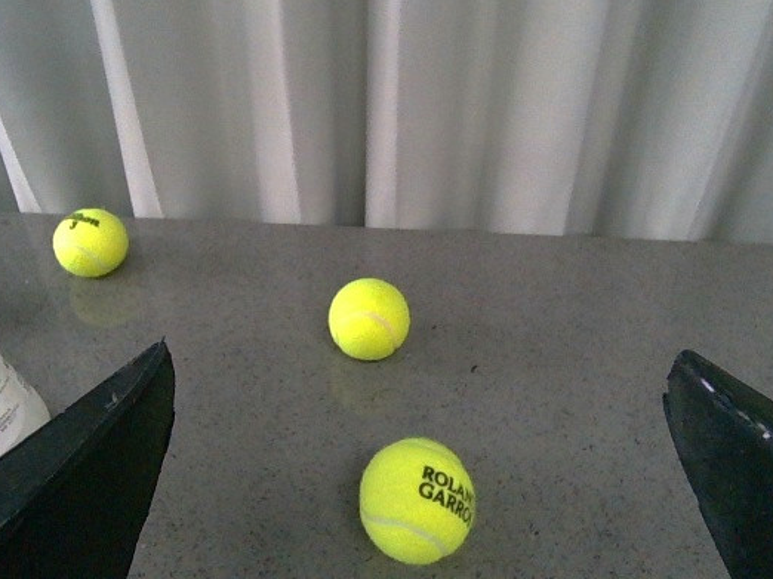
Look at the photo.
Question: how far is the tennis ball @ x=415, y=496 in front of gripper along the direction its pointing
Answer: 13.0 cm

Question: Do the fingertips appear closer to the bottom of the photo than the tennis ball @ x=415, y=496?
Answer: no

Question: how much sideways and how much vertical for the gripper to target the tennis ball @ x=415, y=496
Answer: right 2.1 cm, down 21.7 cm

